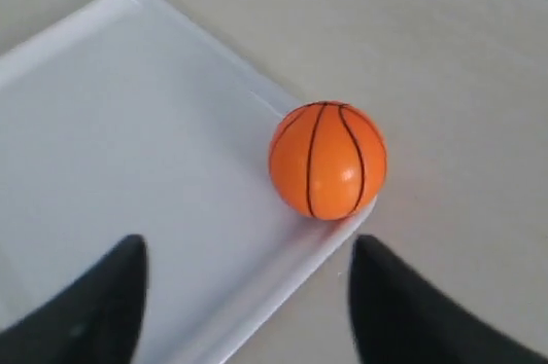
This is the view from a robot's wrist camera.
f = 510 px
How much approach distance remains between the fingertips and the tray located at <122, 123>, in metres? I'd say 0.20 m.
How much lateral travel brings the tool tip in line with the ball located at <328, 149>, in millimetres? Maybe 34 mm to the right.
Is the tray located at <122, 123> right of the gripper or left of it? Hmm, left.
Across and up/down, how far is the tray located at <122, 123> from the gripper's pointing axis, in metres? It's 0.08 m to the left and 0.03 m down.
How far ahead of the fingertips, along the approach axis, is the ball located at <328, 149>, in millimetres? That'd be 102 mm.
